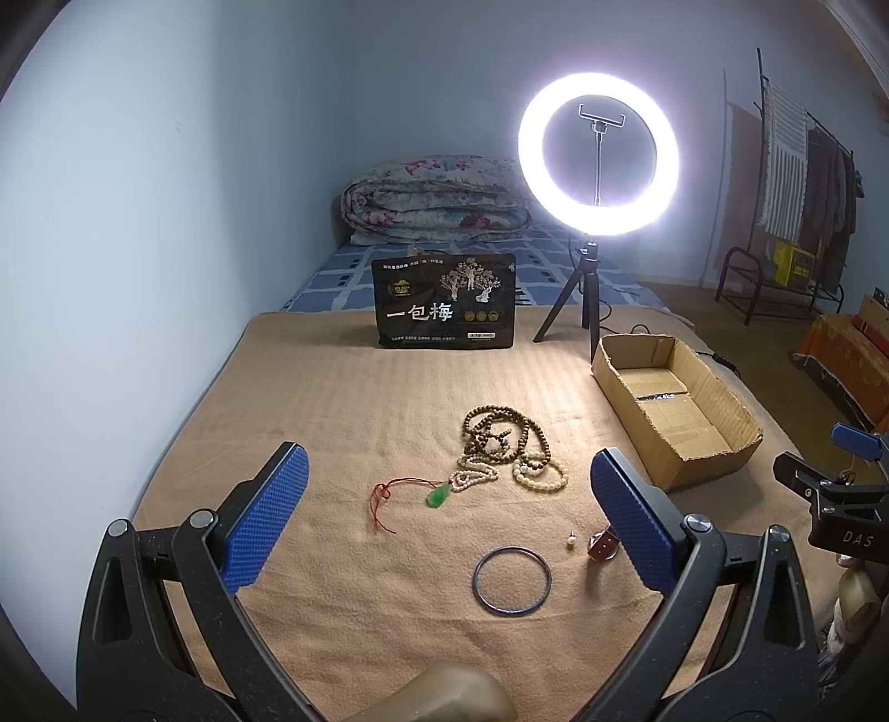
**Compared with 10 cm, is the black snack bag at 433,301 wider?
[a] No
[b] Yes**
b

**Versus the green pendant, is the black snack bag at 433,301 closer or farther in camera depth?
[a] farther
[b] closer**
a

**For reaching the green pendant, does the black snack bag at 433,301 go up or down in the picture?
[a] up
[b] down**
b

